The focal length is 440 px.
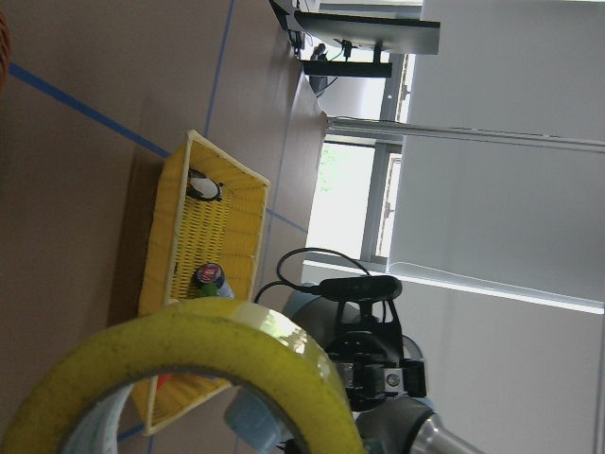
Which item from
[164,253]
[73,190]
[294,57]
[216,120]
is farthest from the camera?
[294,57]

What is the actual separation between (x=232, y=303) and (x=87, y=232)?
0.450 m

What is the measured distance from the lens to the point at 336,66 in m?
1.212

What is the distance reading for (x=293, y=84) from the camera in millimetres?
1110

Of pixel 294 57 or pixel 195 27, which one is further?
pixel 294 57

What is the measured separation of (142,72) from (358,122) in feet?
3.272

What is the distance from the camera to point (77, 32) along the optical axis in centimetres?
44.5

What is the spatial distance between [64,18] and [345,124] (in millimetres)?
1125

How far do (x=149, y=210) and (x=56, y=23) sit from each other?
10.17 inches

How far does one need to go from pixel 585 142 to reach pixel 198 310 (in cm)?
148.7

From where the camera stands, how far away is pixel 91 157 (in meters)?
0.490

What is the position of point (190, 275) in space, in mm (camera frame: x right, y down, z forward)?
(-188, 78, 735)

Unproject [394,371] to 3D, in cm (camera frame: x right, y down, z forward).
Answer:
(7.0, 10.7, 33.1)

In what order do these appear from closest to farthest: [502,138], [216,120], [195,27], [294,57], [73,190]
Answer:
[73,190]
[195,27]
[216,120]
[294,57]
[502,138]

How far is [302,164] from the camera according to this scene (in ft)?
4.239

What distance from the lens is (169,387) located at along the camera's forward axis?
67.8cm

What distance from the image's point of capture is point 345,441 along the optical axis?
0.095m

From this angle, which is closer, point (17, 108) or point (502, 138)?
point (17, 108)

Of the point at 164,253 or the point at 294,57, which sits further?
the point at 294,57

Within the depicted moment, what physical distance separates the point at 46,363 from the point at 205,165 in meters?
0.343

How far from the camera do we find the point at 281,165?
3.670 feet

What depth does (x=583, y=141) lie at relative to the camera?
1.291 metres

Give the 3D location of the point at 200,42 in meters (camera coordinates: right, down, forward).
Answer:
(-0.156, -0.286, 0.671)
